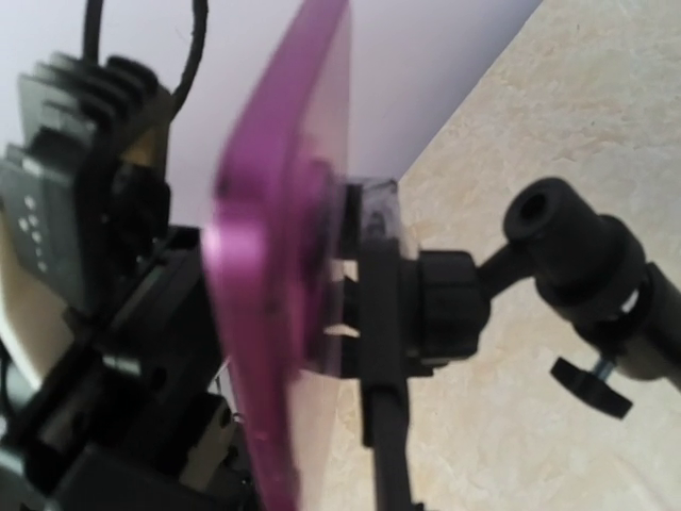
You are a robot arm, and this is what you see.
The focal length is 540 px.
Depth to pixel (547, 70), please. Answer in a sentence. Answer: Measured from the camera, pixel (547, 70) is 532 mm away.
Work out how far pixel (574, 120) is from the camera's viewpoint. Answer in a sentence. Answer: In camera coordinates, pixel (574, 120) has a depth of 473 mm.
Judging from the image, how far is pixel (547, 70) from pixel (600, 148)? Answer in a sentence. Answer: The distance from pixel (547, 70) to pixel (600, 148) is 141 mm.
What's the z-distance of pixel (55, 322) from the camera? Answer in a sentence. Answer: In camera coordinates, pixel (55, 322) has a depth of 134 mm.
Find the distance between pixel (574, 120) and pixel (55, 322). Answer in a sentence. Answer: The estimated distance from pixel (55, 322) to pixel (574, 120) is 472 mm.
